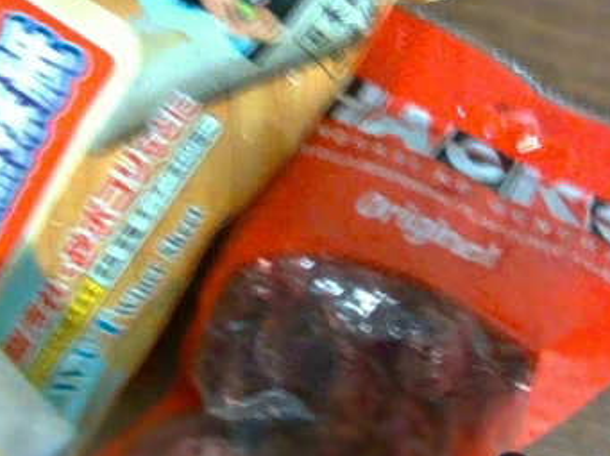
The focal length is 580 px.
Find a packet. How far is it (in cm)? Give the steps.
Position in the image: (483, 244)
Edge pixels: (228, 239), (513, 446)
Span in the image = √((513 − 228)² + (446 − 239)²) = 352 px
Physical span ≈ 7.1 cm
Distance from the camera = focal length × physical span / span in the image = 580 × 7.1 / 352 = 11.7 cm
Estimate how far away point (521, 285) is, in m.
0.113
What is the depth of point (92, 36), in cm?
13.4
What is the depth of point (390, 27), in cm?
14.7
